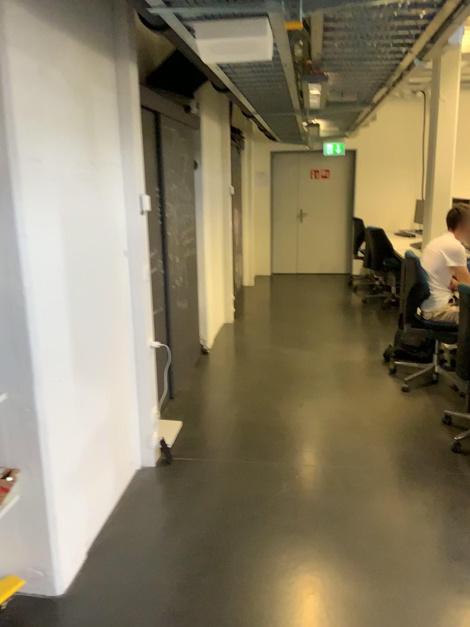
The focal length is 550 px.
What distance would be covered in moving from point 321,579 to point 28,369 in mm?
1418

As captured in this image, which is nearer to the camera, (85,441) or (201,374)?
(85,441)

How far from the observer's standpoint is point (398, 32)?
7.26ft

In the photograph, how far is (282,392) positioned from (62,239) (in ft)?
8.17

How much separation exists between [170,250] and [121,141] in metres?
1.25

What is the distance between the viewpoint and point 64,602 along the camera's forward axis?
216cm

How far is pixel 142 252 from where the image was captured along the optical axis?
2929mm

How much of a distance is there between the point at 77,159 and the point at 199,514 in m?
1.73

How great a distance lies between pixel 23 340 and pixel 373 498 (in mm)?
1860

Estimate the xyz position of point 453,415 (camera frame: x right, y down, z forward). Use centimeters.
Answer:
(139, 65, 352)

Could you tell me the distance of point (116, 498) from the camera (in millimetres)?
2795

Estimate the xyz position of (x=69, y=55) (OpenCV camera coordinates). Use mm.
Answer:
(-649, -1013, 2158)

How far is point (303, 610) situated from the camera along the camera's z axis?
209 cm

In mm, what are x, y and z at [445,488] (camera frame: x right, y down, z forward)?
(1084, 900, 2861)

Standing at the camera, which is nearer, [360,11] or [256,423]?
[360,11]

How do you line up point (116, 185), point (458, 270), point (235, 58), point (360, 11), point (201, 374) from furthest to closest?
point (201, 374)
point (458, 270)
point (116, 185)
point (235, 58)
point (360, 11)

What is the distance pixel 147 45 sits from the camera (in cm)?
310

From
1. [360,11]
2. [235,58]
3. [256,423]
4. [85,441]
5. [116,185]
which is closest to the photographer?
[360,11]

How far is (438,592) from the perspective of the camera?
217 cm

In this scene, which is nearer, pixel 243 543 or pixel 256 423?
pixel 243 543

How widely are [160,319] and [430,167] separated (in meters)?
2.68

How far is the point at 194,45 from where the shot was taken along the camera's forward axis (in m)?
1.98

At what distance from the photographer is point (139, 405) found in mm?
2961
